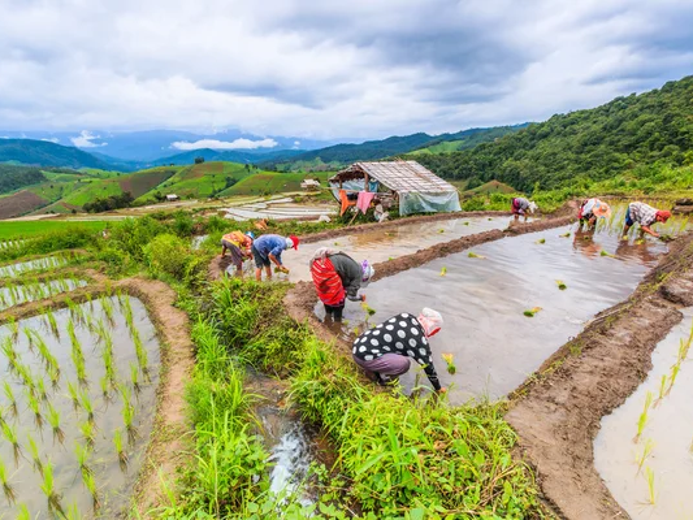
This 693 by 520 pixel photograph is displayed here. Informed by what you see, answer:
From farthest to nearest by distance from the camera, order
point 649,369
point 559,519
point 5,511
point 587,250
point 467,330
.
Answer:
point 587,250
point 467,330
point 649,369
point 5,511
point 559,519

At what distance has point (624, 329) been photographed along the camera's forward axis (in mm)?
5081

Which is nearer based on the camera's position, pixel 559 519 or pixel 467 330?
pixel 559 519

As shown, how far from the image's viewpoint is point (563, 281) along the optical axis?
25.6ft

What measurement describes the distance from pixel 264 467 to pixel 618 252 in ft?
36.0

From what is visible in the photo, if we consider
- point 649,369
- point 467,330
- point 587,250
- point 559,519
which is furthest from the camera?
point 587,250

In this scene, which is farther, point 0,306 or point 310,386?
point 0,306

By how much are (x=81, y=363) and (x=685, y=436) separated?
309 inches

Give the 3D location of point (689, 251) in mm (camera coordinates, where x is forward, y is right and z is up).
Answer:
(8207, 8163, 201)

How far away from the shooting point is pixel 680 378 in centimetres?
424

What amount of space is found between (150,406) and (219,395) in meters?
1.42

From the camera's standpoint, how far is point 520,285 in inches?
301

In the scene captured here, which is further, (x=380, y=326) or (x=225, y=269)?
(x=225, y=269)

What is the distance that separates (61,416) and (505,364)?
595 cm

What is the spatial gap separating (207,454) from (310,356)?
1537 millimetres

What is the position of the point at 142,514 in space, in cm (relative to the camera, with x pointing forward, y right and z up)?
(291, -176, -219)

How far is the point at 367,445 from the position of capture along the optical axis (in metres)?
3.17

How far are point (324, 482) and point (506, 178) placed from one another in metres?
59.8

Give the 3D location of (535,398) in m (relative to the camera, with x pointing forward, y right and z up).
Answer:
(3.80, 2.09, -1.54)

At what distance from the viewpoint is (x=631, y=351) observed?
4.61 metres

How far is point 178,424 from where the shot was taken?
398 centimetres

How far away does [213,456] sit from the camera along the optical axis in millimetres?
2901

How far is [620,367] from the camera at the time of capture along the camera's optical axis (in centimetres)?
429
